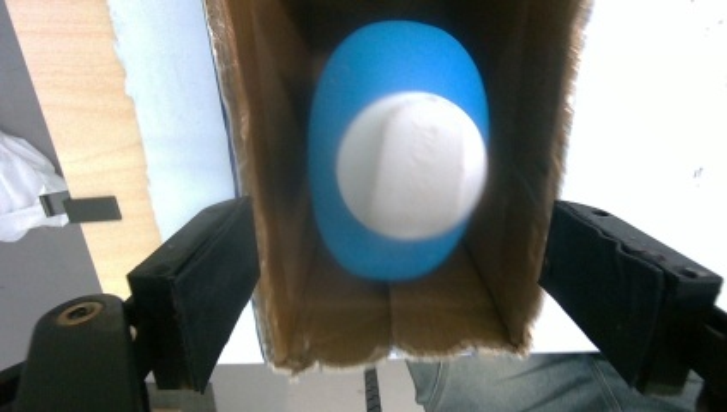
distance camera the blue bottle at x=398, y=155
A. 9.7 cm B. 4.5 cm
A
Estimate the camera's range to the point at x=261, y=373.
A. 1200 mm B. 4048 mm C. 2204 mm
A
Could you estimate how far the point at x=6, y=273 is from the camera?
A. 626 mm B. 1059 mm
B
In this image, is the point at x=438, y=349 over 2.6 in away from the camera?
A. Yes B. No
A
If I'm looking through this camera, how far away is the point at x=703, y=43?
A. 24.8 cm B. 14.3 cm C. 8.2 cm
A
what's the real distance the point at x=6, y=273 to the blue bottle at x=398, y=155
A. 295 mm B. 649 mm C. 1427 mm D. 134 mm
C
